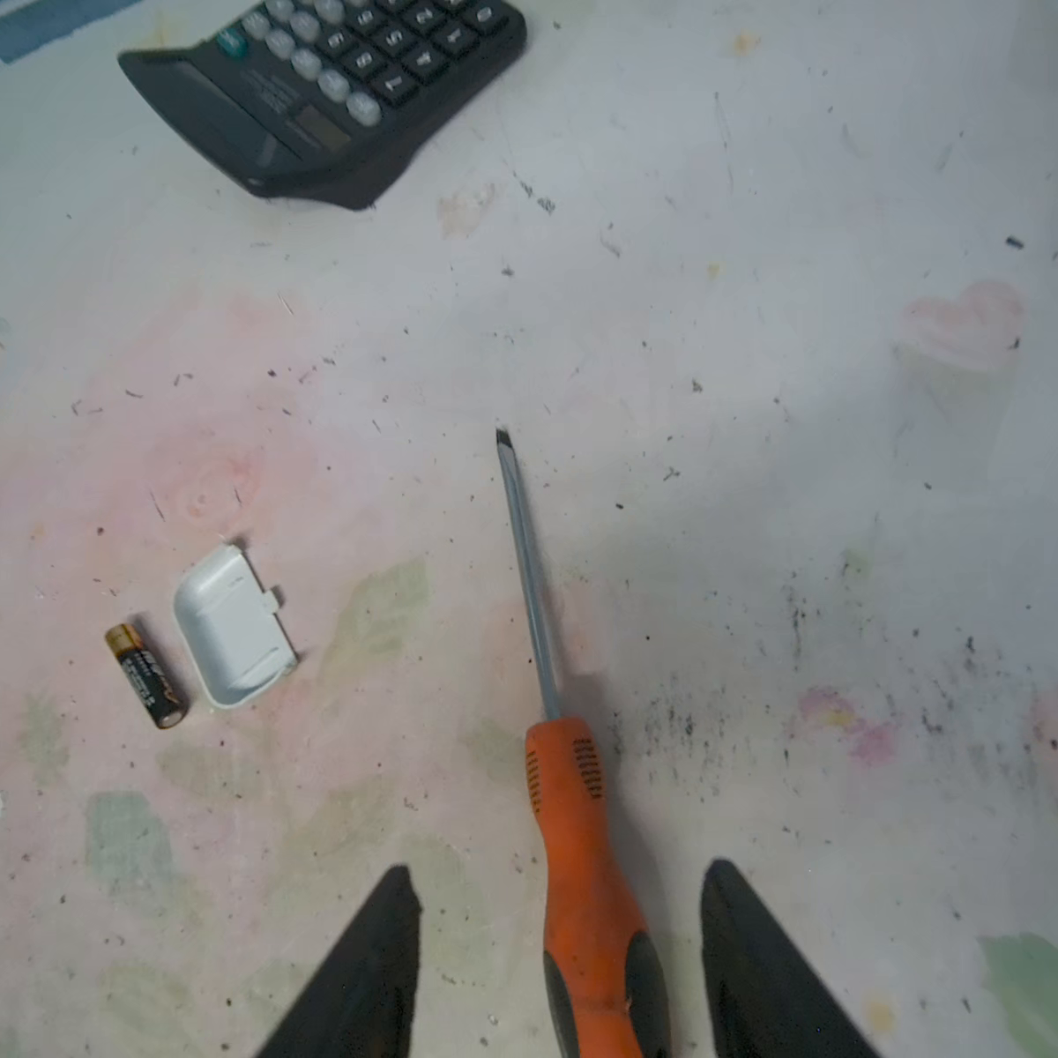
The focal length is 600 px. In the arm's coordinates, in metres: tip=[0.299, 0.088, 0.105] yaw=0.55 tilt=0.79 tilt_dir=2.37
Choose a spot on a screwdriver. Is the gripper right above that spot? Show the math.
Screwdriver: pixel (603, 972)
Going straight down, the gripper lands at: (614, 830)
Offset right in the image ≈ -0.002 m
Offset up in the image ≈ -0.029 m
Image right, in the arm's axes = (cos(yaw), sin(yaw)) = (cos(0.55), sin(0.55)) = (0.853, 0.523)
Image up, in the arm's axes = (-sin(yaw), cos(yaw)) = (-0.523, 0.853)
Move = offset right × image right + offset up × image up = -0.002 × (0.853, 0.523) + (-0.029) × (-0.523, 0.853) = (0.013, -0.026) m
Goal = tip + move = (0.299, 0.088) + (0.013, -0.026) = (0.312, 0.062) m
Distance to move = √(0.013² + (-0.026)²) = 0.029 m
Lined up (within 0.02 m)? 0.029 ≥ 0.02, so no
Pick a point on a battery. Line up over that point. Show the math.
Battery: pixel (151, 685)
Going straight down, the gripper lands at: (614, 830)
Offset right in the image ≈ -0.169 m
Offset up in the image ≈ 0.042 m
Image right, in the arm's axes = (cos(yaw), sin(yaw)) = (cos(0.55), sin(0.55)) = (0.853, 0.523)
Image up, in the arm's axes = (-sin(yaw), cos(yaw)) = (-0.523, 0.853)
Move = offset right × image right + offset up × image up = -0.169 × (0.853, 0.523) + 0.042 × (-0.523, 0.853) = (-0.166, -0.053) m
Goal = tip + move = (0.299, 0.088) + (-0.166, -0.053) = (0.133, 0.035) m
Distance to move = √((-0.166)² + (-0.053)²) = 0.174 m
Lined up already (within 0.02 m)? 0.174 ≥ 0.02, so no
